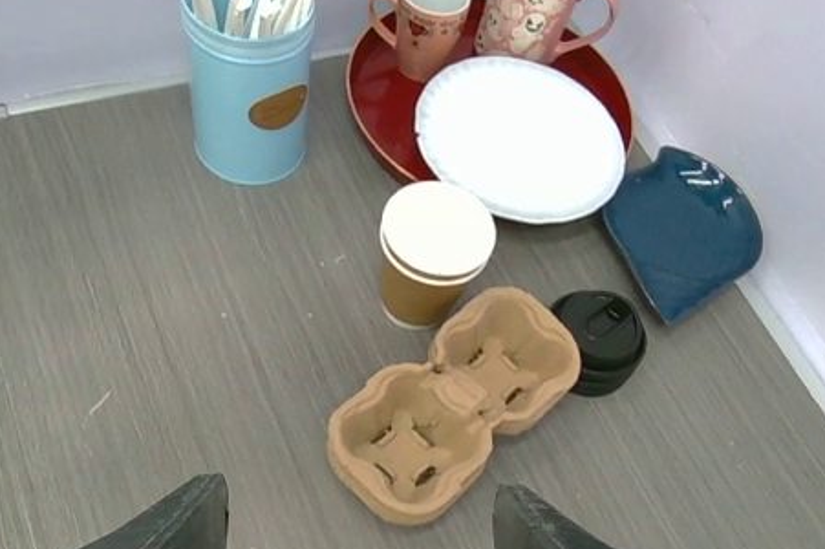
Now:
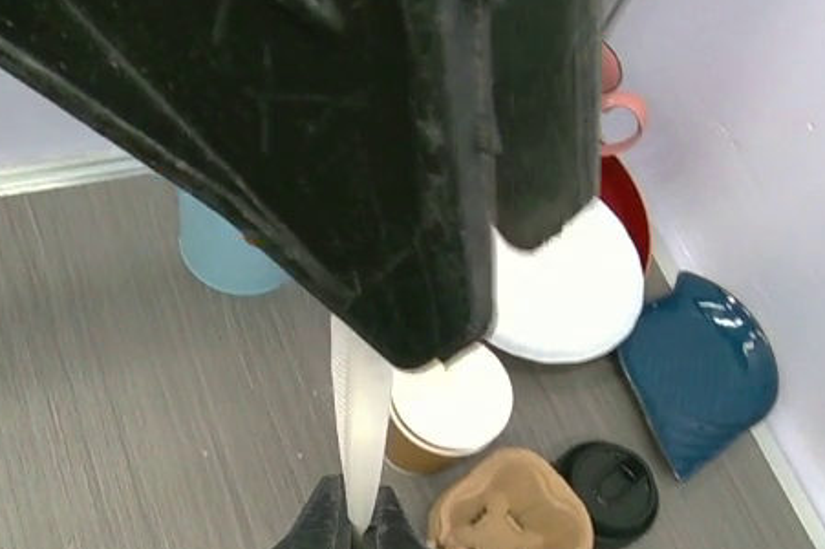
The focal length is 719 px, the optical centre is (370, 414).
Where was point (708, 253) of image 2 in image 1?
[688, 129]
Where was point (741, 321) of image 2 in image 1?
[720, 181]
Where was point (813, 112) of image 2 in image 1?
out of view
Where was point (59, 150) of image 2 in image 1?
[83, 79]
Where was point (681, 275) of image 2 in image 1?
[662, 150]
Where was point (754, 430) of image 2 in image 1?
[742, 287]
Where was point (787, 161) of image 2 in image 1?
[751, 23]
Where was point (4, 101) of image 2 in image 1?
[34, 30]
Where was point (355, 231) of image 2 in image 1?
moved
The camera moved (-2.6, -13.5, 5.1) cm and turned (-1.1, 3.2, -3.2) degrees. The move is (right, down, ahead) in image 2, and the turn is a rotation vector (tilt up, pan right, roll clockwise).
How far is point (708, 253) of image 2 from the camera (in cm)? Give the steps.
Match in image 1: (688, 129)
Lens distortion: small
With the camera's turn undone = (688, 129) rotated by (1.1, -3.2, 3.2) degrees = (659, 137)
Parallax in y = 137 − 253 = -116 px
Pixels from centre = 137 − 414 = -277 px
Depth = (focal length × move down − pixels from centre × move ahead) ÷ parallax = (719 × (-13.5) − (-277) × 5.1) ÷ (-116) = (-9706.5 − (-1412.7)) ÷ (-116) = -8293.8 ÷ (-116) = 71.5 cm
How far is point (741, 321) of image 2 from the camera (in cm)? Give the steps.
Match in image 1: (720, 181)
Lens distortion: small
With the camera's turn undone = (720, 181) rotated by (1.1, -3.2, 3.2) degrees = (686, 190)
Parallax in y = 190 − 321 = -131 px
Pixels from centre = 190 − 414 = -224 px
Depth = (focal length × move down − pixels from centre × move ahead) ÷ parallax = (719 × (-13.5) − (-224) × 5.1) ÷ (-131) = (-9706.5 − (-1142.4)) ÷ (-131) = -8564.1 ÷ (-131) = 65.4 cm
